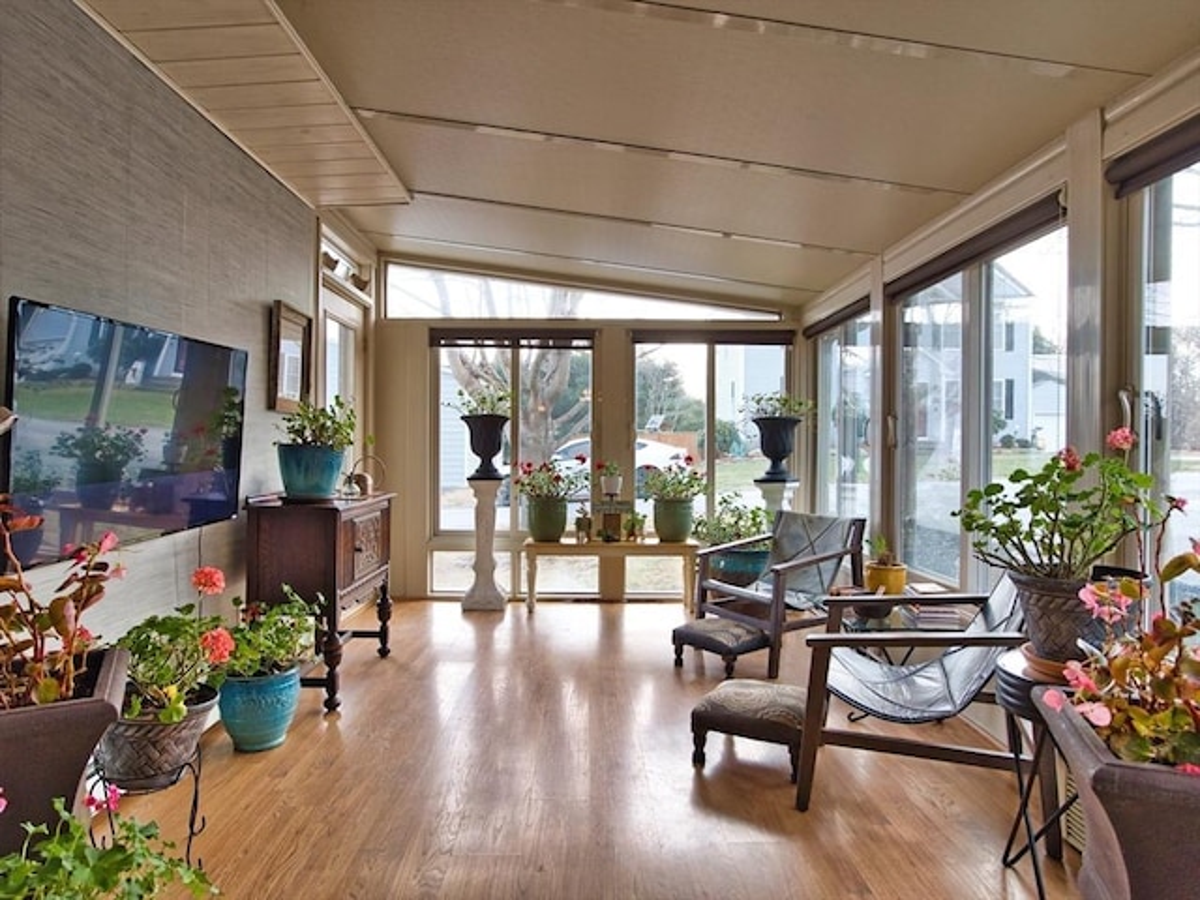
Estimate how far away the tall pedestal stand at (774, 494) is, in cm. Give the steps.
Endpoints: (754, 484), (799, 484)
True size ≈ 32.7 cm
Size in the image = 799 − 754 = 45 px
Focal length ≈ 710 px
Depth = focal length × true size ÷ size in the image = 710 × 32.7 ÷ 45 = 515.9 cm
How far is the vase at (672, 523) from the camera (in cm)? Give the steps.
Endpoints: (672, 498), (672, 542)
True size ≈ 31.6 cm
Size in the image = 542 − 498 = 44 px
Depth = focal length × true size ÷ size in the image = 710 × 31.6 ÷ 44 = 509.9 cm
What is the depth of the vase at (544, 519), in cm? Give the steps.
Endpoints: (546, 495), (546, 542)
True size ≈ 33.5 cm
Size in the image = 542 − 495 = 47 px
Depth = focal length × true size ÷ size in the image = 710 × 33.5 ÷ 47 = 506.1 cm
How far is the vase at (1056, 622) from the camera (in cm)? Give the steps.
Endpoints: (1042, 576), (1066, 662)
True size ≈ 23.0 cm
Size in the image = √((1066 − 1042)² + (662 − 576)²) = 89 px
Depth = focal length × true size ÷ size in the image = 710 × 23.0 ÷ 89 = 183.5 cm
